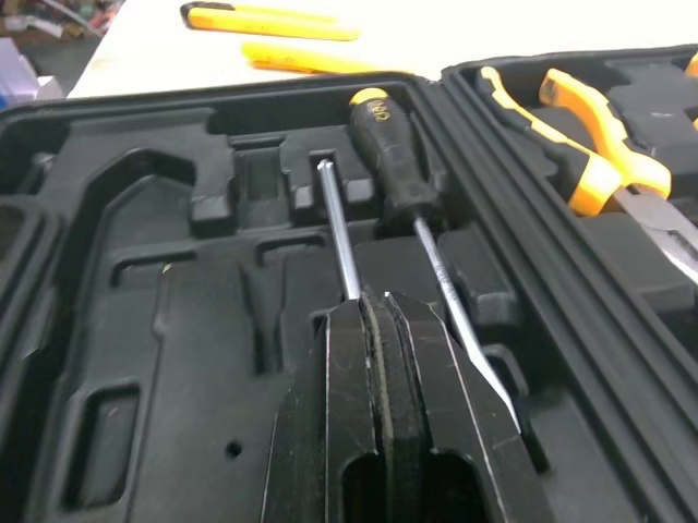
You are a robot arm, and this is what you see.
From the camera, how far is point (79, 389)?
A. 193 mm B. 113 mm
B
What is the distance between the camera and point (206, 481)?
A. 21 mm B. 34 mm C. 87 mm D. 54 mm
C
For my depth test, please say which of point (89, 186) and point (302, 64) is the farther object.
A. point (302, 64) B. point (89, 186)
A
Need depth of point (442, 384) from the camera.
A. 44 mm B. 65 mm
B
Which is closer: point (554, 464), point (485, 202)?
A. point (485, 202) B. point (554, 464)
B
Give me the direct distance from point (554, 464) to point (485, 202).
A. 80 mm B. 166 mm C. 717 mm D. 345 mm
A
